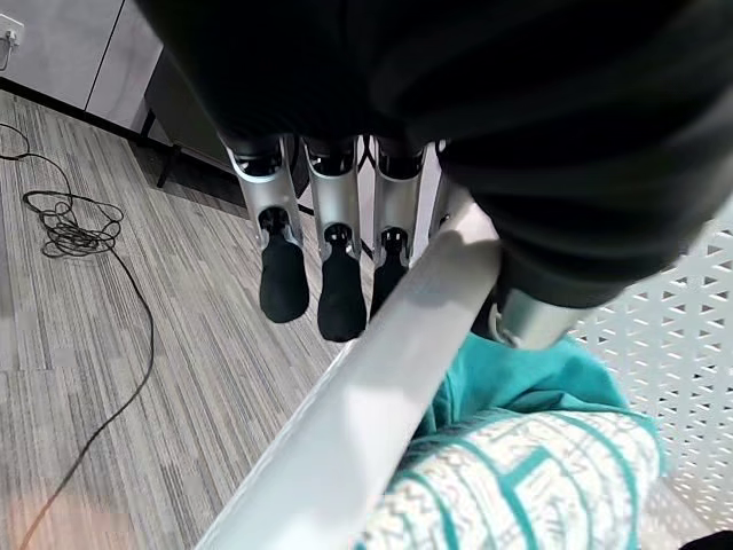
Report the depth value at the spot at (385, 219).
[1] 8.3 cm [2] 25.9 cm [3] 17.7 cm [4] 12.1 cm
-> [4]
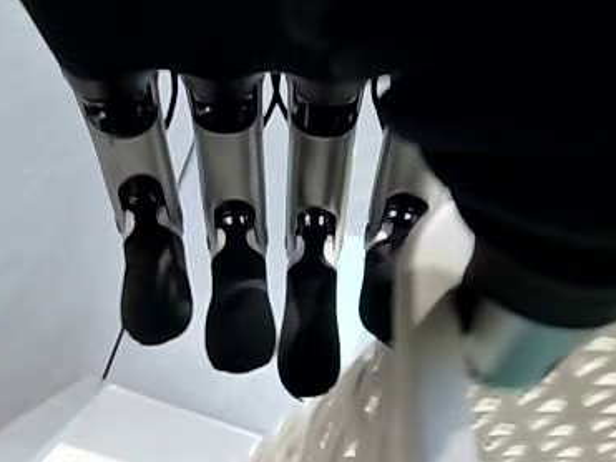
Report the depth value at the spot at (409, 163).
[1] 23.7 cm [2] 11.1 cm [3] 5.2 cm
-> [2]
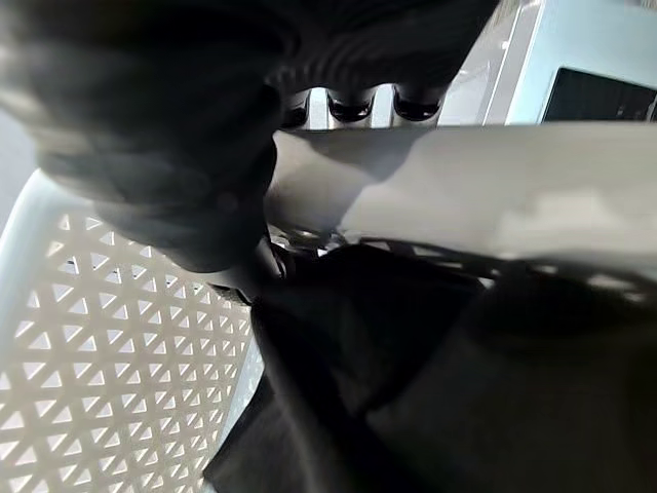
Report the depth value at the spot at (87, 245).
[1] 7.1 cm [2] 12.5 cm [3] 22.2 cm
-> [2]
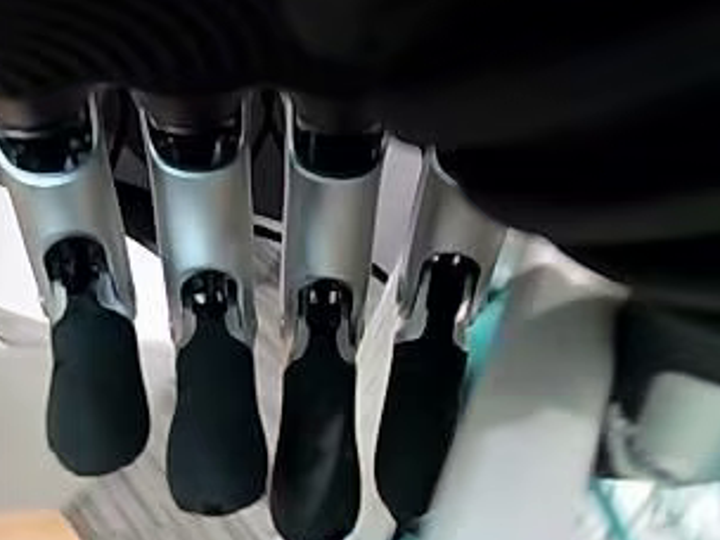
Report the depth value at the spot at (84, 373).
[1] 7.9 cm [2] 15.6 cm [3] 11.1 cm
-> [3]
